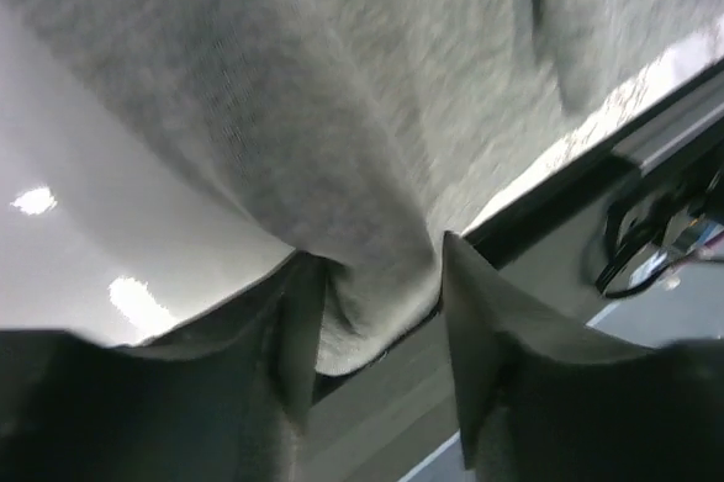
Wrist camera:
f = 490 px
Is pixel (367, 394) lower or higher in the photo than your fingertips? lower
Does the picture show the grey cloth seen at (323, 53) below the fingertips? no
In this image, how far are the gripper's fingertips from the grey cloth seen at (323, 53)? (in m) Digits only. 0.07
